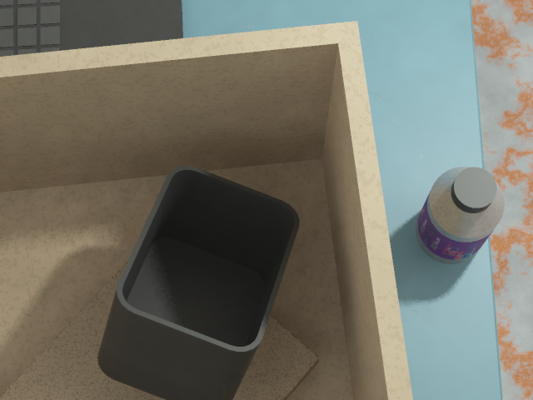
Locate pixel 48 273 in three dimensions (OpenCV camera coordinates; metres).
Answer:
(-0.170, 0.058, 0.867)

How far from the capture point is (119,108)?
0.75 meters

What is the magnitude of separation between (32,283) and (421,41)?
1.231 ft

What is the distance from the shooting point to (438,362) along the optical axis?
849 mm

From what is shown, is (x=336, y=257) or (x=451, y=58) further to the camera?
(x=451, y=58)

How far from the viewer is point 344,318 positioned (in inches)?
33.20

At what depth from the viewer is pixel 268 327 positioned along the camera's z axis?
82.7 cm

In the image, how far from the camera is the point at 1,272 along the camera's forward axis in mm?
867

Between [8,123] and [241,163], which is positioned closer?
[8,123]

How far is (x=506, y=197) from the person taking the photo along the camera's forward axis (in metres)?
1.58

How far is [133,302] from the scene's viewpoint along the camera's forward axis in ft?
2.62

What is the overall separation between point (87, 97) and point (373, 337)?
0.24 m

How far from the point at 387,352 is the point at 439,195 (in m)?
0.20

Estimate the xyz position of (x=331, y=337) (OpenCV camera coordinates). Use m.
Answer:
(0.050, 0.105, 0.852)

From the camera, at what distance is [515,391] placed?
1.50 m

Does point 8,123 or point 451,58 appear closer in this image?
point 8,123

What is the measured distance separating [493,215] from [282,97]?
17.4 cm
